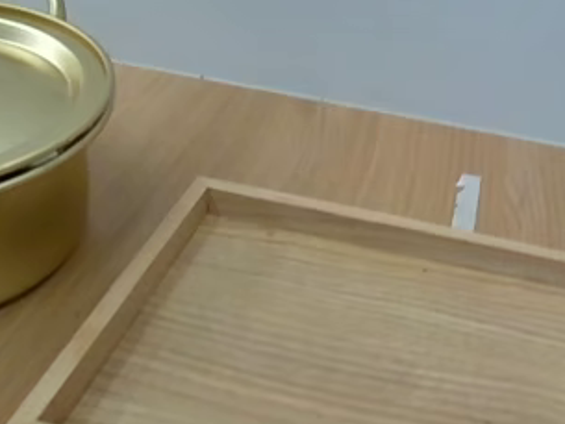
- Could you tell me how far apart the spot at pixel (213, 352) and the spot at pixel (276, 267) really are?
A: 58 mm
B: 32 mm
- A
- Looking from the camera, how much further away is the spot at pixel (238, 106) than the spot at pixel (299, 376)?
A: 49 mm
B: 199 mm
C: 99 mm
D: 401 mm
- B
- Now determine: the spot at pixel (276, 267) or the spot at pixel (130, 19), which is farther from the camera?
A: the spot at pixel (276, 267)
B: the spot at pixel (130, 19)
- B
- Find the distance between the spot at pixel (299, 376) and the spot at pixel (284, 145).
A: 191 mm
B: 118 mm
- A
- Depth reading at the spot at pixel (213, 352)?
A: 279 mm
B: 587 mm
- A
- What's the camera's distance to the spot at pixel (301, 67)?
A: 473 mm
B: 331 mm
- A
- How far apart are the spot at pixel (238, 106) and the spot at pixel (130, 19) in real space, point to point?
A: 93 mm
B: 191 mm
- A
